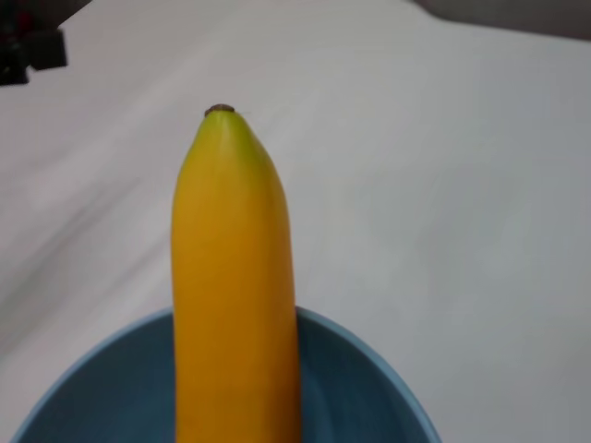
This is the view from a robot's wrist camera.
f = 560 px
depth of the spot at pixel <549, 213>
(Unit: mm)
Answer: Approximately 317 millimetres.
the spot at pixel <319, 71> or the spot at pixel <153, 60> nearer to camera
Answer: The spot at pixel <319, 71>.
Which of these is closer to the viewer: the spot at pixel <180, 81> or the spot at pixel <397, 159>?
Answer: The spot at pixel <397, 159>.
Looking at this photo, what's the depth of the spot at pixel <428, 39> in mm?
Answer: Approximately 450 millimetres.
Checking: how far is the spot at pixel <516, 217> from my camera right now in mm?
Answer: Approximately 321 millimetres.
